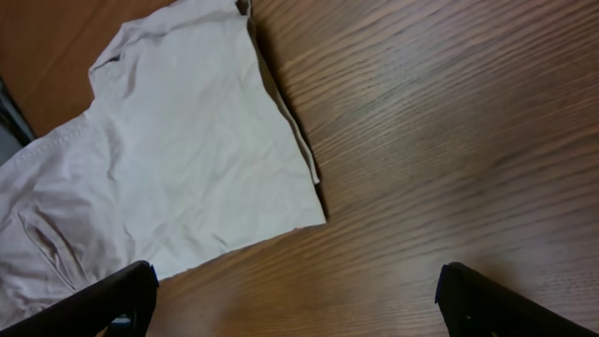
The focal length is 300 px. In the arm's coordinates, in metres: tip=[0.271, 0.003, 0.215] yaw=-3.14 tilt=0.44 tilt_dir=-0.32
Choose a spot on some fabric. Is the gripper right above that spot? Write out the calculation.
Fabric: pixel (171, 178)
Spot straight below the gripper: (393, 142)
Gap right in the picture ≈ -0.299 m
Gap up in the picture ≈ -0.082 m
Picture right, in the arm's axes = (cos(yaw), sin(yaw)) = (cos(-3.14), sin(-3.14)) = (-1.000, -0.002)
Picture up, in the arm's axes = (-sin(yaw), cos(yaw)) = (0.002, -1.000)
Move = gap right * picture right + gap up * picture up = -0.299 * (-1.000, -0.002) + (-0.082) * (0.002, -1.000) = (0.299, 0.083) m
Goal = tip + move = (0.271, 0.003) + (0.299, 0.083) = (0.570, 0.086) m
Length of the move = sqrt(0.299^2 + 0.083^2) = 0.310 m
Lined up (within 0.02 m)? 0.310 >= 0.02, so no
